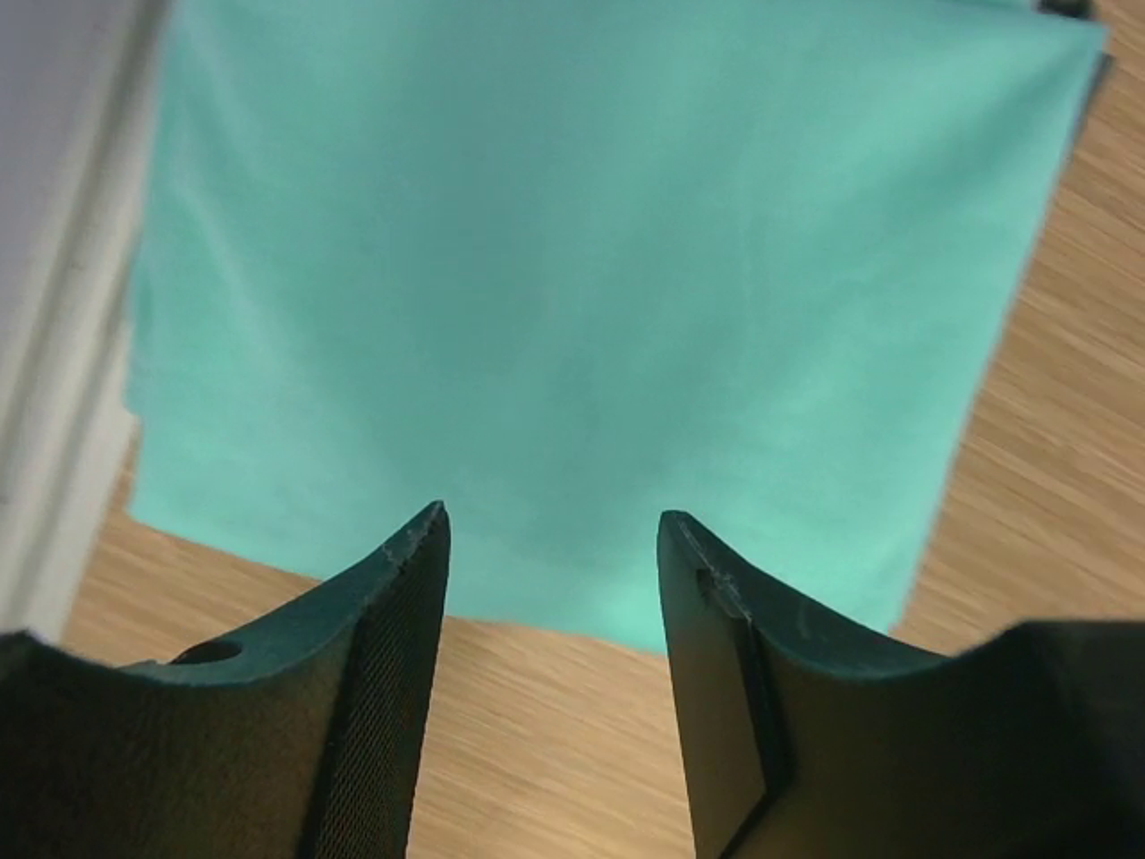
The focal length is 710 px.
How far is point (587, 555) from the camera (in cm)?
23.0
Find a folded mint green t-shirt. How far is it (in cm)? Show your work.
Pixel: (591, 269)
Edges: (135, 325), (1002, 325)
Span in the image = 1002 − 135 = 867 px
Physical span ≈ 26.2 cm
Distance from the camera = focal length × physical span ÷ span in the image = 710 × 26.2 ÷ 867 = 21.5 cm
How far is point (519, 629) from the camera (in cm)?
25.9
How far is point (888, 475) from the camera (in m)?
0.217
